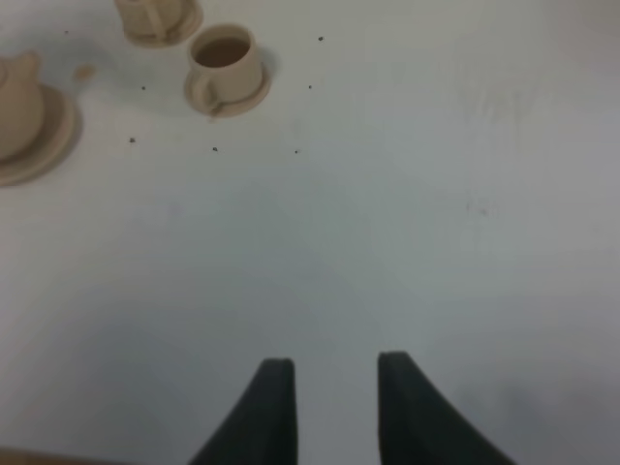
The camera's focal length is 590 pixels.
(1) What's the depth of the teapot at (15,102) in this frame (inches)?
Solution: around 17.8 inches
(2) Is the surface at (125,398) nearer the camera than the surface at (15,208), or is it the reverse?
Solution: the surface at (125,398)
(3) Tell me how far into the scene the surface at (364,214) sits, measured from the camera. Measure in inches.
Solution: around 16.2 inches
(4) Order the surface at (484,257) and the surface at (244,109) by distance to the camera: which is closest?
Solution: the surface at (484,257)
